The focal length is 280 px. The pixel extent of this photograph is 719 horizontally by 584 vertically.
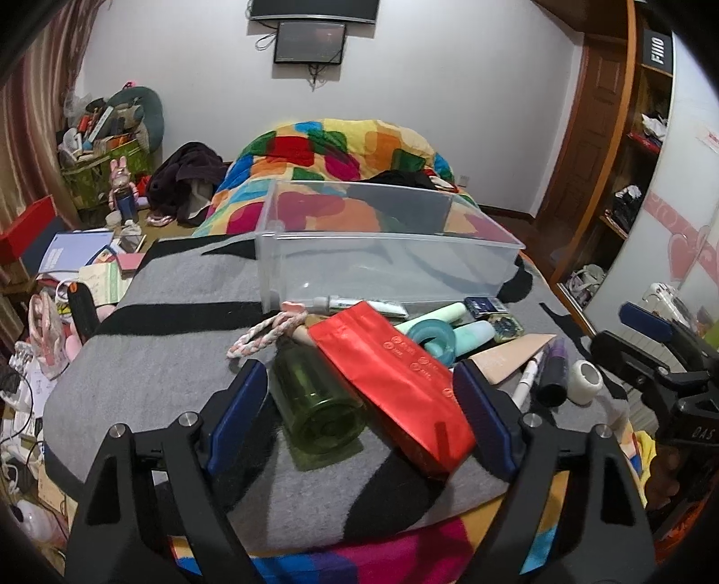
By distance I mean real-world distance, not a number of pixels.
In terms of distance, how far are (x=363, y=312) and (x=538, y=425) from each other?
0.15 meters

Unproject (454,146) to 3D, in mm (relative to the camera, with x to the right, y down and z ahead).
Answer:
(698, -1063, 1739)

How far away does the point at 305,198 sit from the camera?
327 mm

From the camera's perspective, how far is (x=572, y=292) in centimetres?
124.4

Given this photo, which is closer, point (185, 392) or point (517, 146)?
point (185, 392)

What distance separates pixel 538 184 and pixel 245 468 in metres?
2.77

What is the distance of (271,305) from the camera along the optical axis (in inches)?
8.96

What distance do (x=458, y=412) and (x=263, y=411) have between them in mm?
118

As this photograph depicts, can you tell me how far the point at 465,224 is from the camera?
1.144 feet

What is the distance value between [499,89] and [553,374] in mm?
2140

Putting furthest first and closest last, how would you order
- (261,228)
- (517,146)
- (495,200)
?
(495,200) → (517,146) → (261,228)

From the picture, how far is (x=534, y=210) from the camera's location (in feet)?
7.08

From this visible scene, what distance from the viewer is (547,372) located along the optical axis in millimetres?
187

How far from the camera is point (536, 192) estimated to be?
207.5 centimetres

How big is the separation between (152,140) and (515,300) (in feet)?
6.26

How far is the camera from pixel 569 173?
161.8 cm

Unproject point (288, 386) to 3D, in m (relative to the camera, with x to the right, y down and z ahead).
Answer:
(-0.037, 0.050, 0.136)

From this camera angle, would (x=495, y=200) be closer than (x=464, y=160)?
No

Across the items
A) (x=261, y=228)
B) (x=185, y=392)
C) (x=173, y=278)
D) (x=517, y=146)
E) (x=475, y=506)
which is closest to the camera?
(x=475, y=506)

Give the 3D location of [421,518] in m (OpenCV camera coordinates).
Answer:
(0.033, 0.124, 0.110)

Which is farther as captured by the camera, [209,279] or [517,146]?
[517,146]

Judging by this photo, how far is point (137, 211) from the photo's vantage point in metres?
0.80

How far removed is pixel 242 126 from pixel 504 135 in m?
1.90
